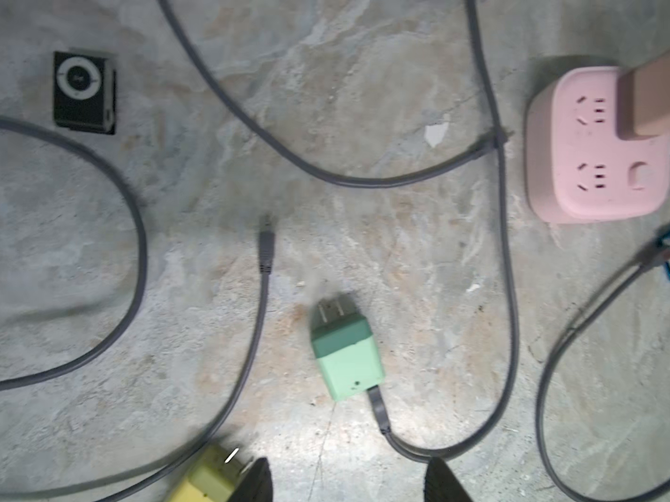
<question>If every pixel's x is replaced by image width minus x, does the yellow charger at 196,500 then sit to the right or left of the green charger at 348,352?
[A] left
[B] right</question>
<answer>B</answer>
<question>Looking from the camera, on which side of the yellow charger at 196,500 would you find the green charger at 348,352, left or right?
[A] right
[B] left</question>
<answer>A</answer>
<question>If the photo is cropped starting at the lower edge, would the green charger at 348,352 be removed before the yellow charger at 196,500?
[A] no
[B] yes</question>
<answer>A</answer>
